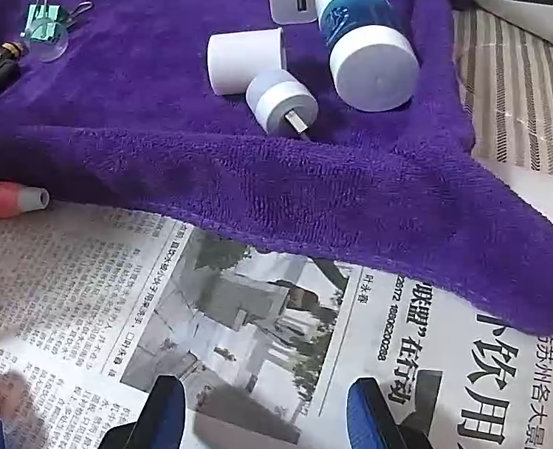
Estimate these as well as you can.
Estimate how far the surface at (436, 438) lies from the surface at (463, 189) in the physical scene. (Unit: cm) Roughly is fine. 7 centimeters
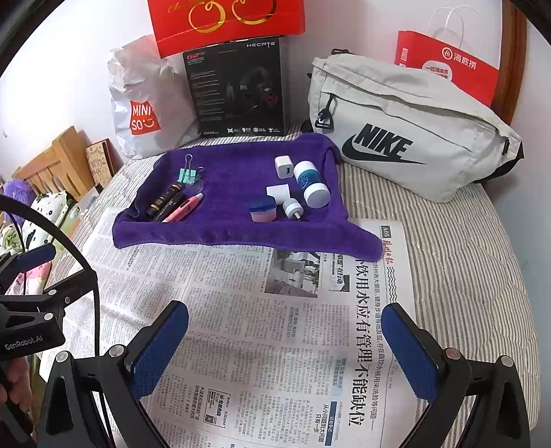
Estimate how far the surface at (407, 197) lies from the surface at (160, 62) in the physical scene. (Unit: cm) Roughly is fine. 57 centimeters
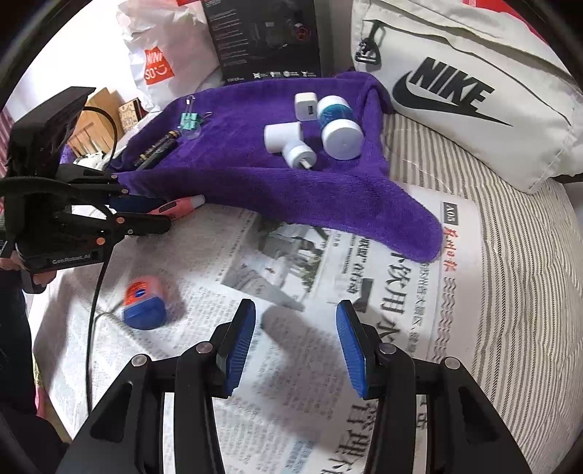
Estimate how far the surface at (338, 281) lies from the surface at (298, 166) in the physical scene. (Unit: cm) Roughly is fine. 10 centimeters
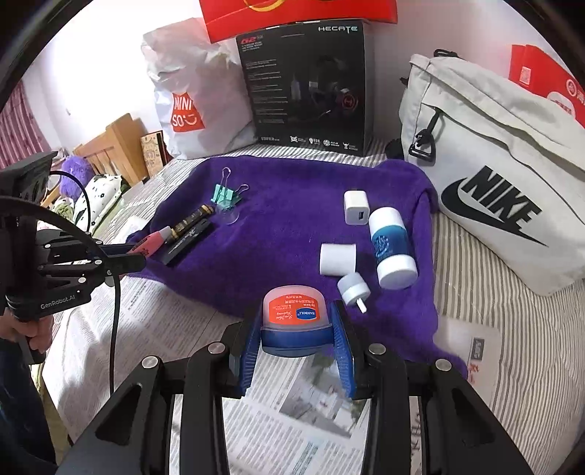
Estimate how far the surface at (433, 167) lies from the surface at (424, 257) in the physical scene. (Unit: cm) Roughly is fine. 12 centimeters
